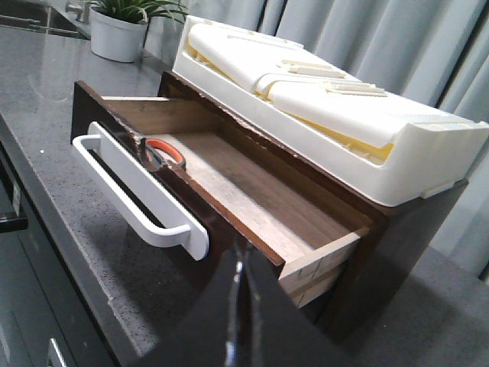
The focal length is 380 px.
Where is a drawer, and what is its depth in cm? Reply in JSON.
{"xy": [240, 187], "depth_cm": 44.8}
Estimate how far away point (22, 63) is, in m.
0.873
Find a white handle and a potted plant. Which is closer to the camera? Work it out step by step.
White handle: at (187, 232), depth ≈ 28.1 cm
Potted plant: at (119, 22), depth ≈ 105.1 cm
Depths: 28.1 < 105.1
Closer to the camera: white handle
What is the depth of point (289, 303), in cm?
8.3
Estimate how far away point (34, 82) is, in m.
0.802
